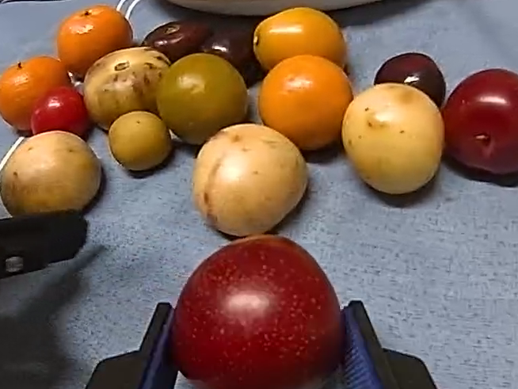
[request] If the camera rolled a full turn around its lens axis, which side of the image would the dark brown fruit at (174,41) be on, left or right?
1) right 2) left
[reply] 2) left
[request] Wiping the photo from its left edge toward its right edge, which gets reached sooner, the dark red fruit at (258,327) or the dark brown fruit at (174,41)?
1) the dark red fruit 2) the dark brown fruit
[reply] 2) the dark brown fruit
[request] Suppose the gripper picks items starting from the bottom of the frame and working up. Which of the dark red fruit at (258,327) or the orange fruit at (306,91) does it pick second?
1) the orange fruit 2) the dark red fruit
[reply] 1) the orange fruit
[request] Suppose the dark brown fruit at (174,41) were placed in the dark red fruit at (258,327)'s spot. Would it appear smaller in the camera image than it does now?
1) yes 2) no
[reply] 2) no
